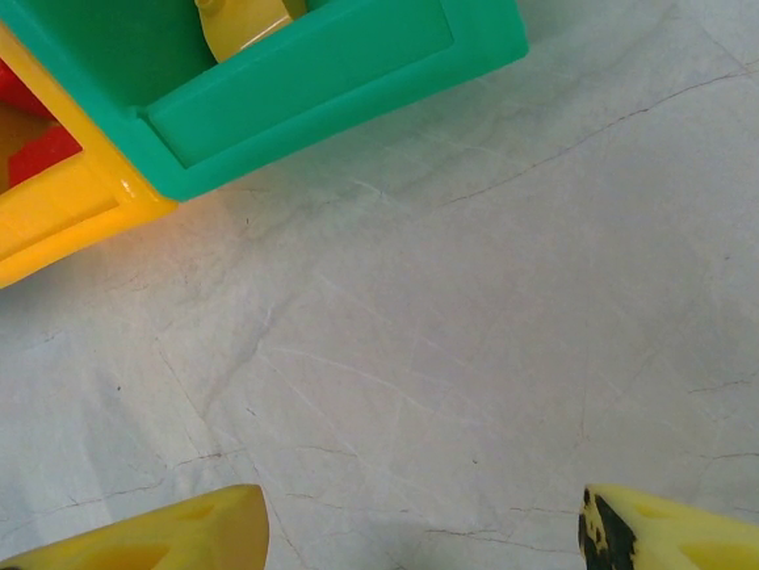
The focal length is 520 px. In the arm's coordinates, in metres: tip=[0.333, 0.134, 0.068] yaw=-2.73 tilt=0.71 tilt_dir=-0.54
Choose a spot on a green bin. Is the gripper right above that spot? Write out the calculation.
Green bin: pixel (197, 121)
Spot straight below the gripper: (512, 461)
Offset right in the image ≈ -0.076 m
Offset up in the image ≈ 0.096 m
Image right, in the arm's axes = (cos(yaw), sin(yaw)) = (cos(-2.73), sin(-2.73)) = (-0.916, -0.400)
Image up, in the arm's axes = (-sin(yaw), cos(yaw)) = (0.400, -0.916)
Move = offset right × image right + offset up × image up = -0.076 × (-0.916, -0.400) + 0.096 × (0.400, -0.916) = (0.108, -0.058) m
Target = tip + move = (0.333, 0.134) + (0.108, -0.058) = (0.441, 0.076) m
Distance to move = √(0.108² + (-0.058)²) = 0.123 m
Lined up (within 0.02 m)? 0.123 ≥ 0.02, so no
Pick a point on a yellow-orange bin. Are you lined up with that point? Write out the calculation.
Yellow-orange bin: pixel (88, 197)
Spot straight below the gripper: (512, 461)
Offset right in the image ≈ -0.134 m
Offset up in the image ≈ 0.086 m
Image right, in the arm's axes = (cos(yaw), sin(yaw)) = (cos(-2.73), sin(-2.73)) = (-0.916, -0.400)
Image up, in the arm's axes = (-sin(yaw), cos(yaw)) = (0.400, -0.916)
Move = offset right × image right + offset up × image up = -0.134 × (-0.916, -0.400) + 0.086 × (0.400, -0.916) = (0.157, -0.025) m
Target = tip + move = (0.333, 0.134) + (0.157, -0.025) = (0.490, 0.109) m
Distance to move = √(0.157² + (-0.025)²) = 0.159 m
Lined up (within 0.02 m)? 0.159 ≥ 0.02, so no
